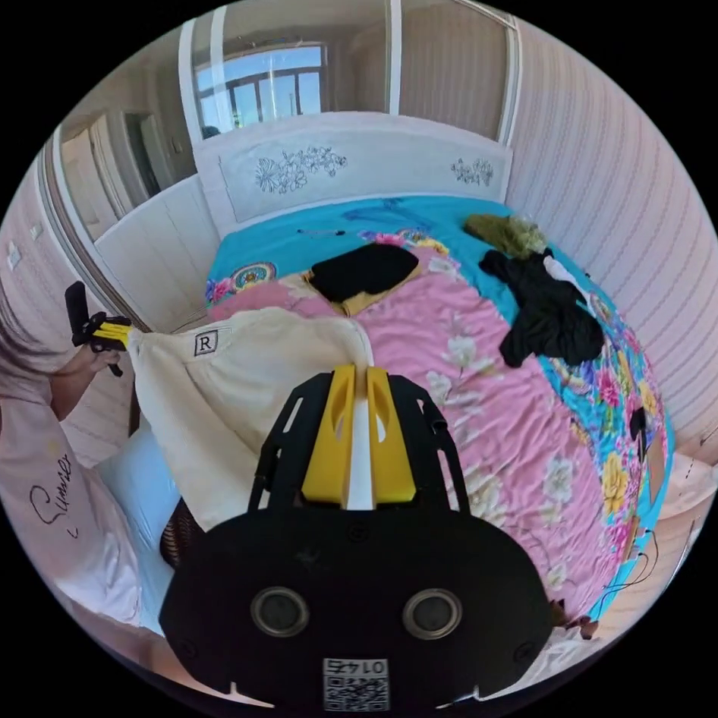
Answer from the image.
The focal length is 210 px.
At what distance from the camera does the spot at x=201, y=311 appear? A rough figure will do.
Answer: Roughly 1.17 meters.
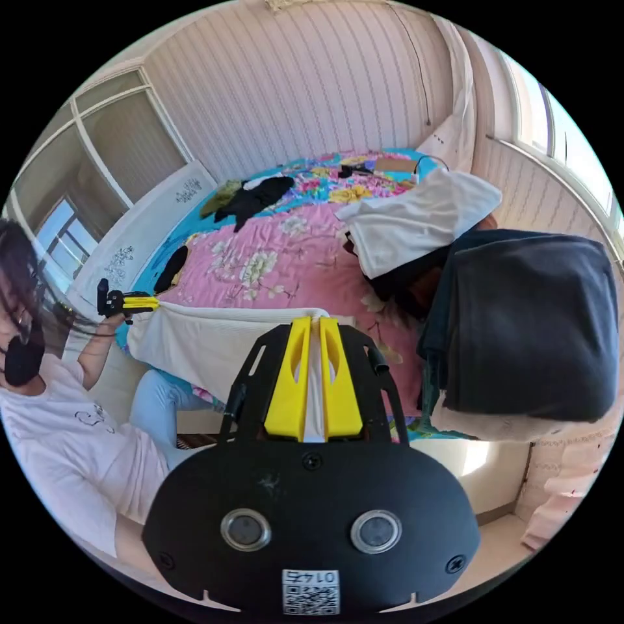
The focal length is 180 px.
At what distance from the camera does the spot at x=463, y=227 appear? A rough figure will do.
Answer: Roughly 0.22 meters.
